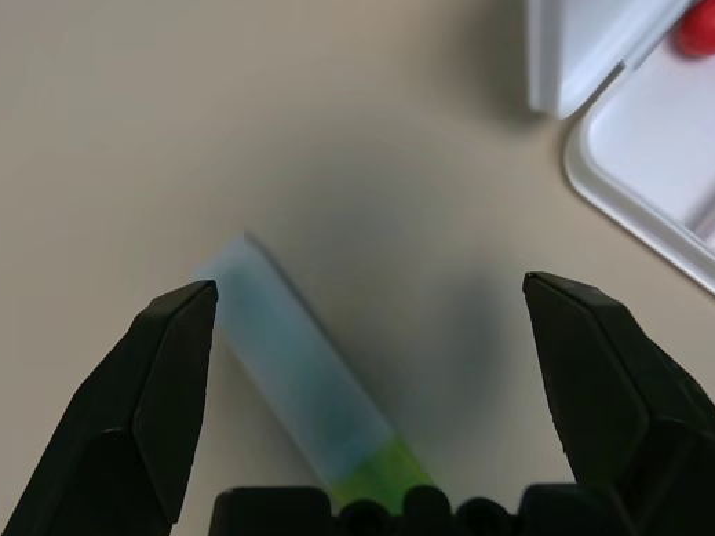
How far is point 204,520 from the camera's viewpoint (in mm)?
160

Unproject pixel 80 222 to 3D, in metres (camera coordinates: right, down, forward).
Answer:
(-0.093, -0.015, 0.179)

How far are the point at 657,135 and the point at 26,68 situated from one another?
212mm

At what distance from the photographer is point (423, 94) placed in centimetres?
17.7

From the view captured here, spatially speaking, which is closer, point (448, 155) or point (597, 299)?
point (597, 299)

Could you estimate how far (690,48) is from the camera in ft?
0.549

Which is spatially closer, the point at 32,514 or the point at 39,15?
the point at 32,514

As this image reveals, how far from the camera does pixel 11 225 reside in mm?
181

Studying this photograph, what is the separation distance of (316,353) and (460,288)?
0.157ft

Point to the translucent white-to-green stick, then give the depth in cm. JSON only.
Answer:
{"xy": [306, 390], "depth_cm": 15.9}

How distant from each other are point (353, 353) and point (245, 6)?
0.124m

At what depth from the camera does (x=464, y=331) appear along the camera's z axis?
6.49 inches

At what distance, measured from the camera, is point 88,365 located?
0.560ft

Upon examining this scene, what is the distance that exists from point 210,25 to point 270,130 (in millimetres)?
45

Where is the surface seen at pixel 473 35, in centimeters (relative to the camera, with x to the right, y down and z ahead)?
(3.7, -7.5, 17.8)

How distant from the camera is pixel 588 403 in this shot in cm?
9.6

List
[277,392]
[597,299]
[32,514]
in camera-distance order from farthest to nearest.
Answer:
[277,392]
[597,299]
[32,514]

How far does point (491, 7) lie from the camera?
0.587ft
